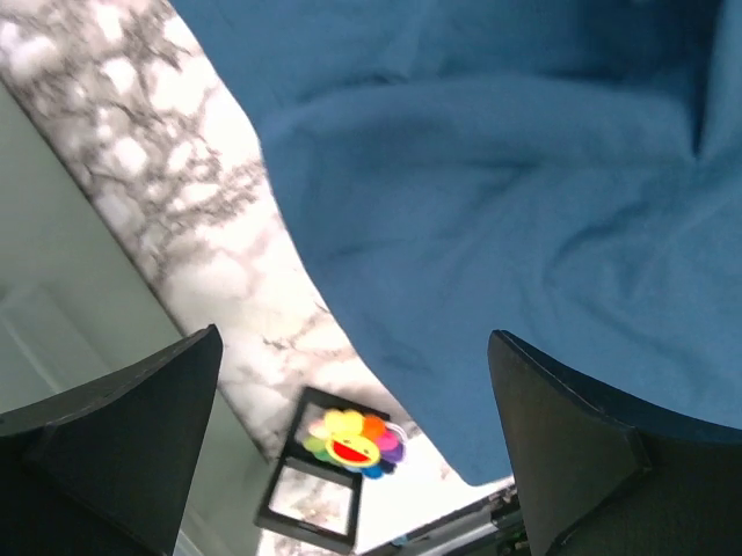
the garment seen at (518, 167) L/R: right
